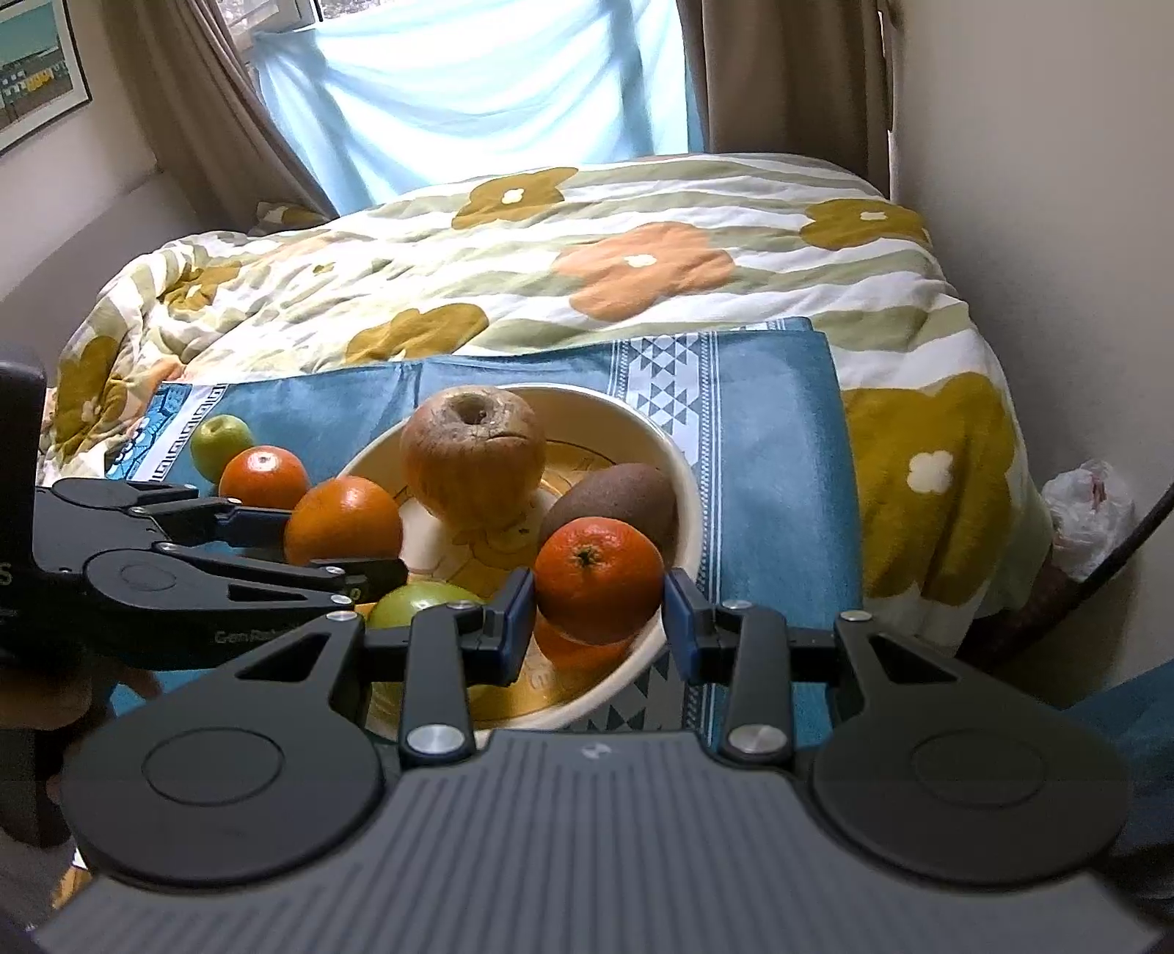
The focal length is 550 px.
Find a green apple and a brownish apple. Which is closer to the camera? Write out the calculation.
Green apple: at (221, 435), depth ≈ 32.6 cm
Brownish apple: at (470, 445), depth ≈ 23.4 cm
Compare the depths: 23.4 < 32.6
Closer to the camera: brownish apple
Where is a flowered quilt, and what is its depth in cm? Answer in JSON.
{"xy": [666, 243], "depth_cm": 84.2}
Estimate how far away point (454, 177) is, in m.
1.475
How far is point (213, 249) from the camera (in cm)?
124.4
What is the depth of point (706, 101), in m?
1.169
